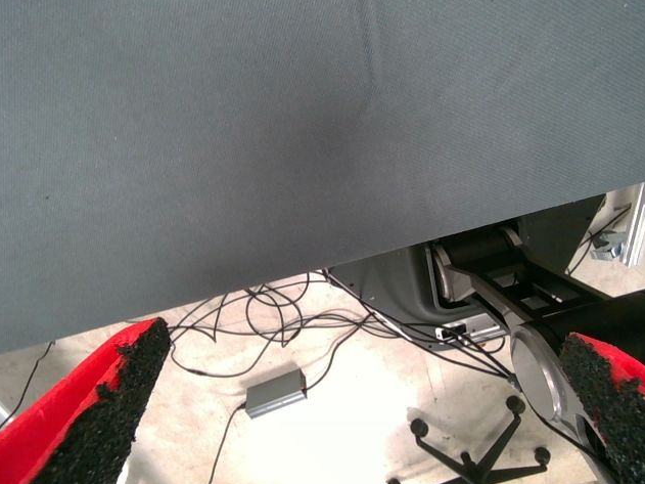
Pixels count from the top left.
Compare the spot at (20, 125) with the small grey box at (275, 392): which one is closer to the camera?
The spot at (20, 125) is the nearer one.
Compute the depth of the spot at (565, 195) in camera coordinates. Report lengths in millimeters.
Maybe 162 mm.
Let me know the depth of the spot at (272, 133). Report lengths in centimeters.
Its depth is about 14.1 cm.
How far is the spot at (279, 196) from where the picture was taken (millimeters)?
It's 152 mm away.
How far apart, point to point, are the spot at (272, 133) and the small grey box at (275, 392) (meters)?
They're about 1.241 m apart.
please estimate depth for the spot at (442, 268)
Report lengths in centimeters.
It's about 79.0 cm away.
